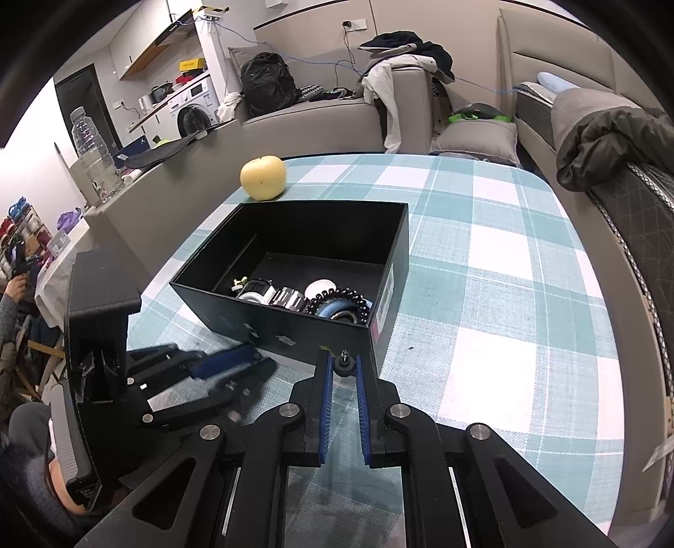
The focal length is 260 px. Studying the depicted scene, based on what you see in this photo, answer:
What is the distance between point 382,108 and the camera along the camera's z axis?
1016mm

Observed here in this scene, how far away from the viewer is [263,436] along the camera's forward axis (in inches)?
2.54

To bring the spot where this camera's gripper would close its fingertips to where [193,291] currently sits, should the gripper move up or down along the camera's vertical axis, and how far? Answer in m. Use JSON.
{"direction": "up", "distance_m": 0.037}

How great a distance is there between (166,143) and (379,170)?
48.6 cm

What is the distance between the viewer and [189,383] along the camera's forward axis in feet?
0.646

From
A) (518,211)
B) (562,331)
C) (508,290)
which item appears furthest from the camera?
(518,211)

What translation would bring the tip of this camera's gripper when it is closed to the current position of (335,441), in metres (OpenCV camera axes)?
(-0.007, 0.064, 0.024)

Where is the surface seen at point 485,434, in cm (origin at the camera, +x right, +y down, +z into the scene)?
(4.3, 4.3, 6.2)

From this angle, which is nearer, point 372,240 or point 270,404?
point 270,404

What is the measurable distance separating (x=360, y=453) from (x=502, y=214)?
1.021ft

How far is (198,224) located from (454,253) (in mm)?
458

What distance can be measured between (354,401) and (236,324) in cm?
10.5

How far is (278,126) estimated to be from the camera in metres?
1.255

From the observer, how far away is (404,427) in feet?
0.230

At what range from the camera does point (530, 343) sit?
6.65 inches

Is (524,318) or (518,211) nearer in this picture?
(524,318)

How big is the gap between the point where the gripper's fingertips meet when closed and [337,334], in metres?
0.018

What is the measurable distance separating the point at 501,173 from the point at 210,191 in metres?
0.550

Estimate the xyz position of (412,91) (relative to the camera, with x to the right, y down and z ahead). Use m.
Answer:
(0.318, -0.946, 0.925)

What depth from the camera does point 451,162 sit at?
0.395 meters

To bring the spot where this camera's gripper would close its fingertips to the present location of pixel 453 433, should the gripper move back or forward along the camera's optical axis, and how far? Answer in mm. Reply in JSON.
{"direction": "back", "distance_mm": 60}

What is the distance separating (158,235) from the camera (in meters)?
0.373

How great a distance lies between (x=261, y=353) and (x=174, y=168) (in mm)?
397

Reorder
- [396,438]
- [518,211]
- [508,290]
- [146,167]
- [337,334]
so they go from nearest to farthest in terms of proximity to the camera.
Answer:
[396,438], [337,334], [508,290], [518,211], [146,167]

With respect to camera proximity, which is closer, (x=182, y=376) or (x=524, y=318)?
(x=182, y=376)

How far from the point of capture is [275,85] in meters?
1.165

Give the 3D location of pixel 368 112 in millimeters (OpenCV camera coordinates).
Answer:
(114, -879, 1052)
